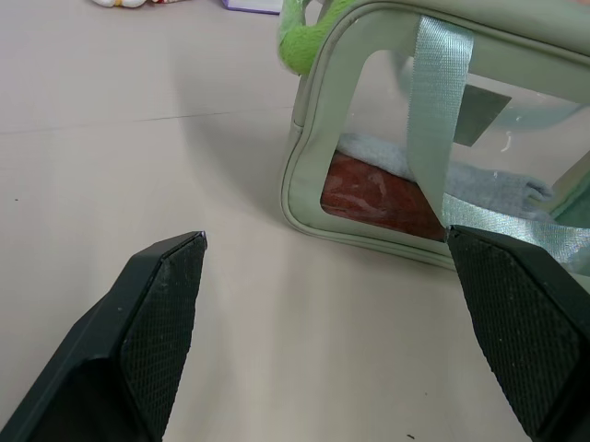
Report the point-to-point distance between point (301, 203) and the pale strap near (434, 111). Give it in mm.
roughly 98 millimetres
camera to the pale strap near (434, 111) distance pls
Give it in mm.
roughly 155 millimetres
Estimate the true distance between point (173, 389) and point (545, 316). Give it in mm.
roughly 73 millimetres
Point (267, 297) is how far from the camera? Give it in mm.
roughly 199 millimetres
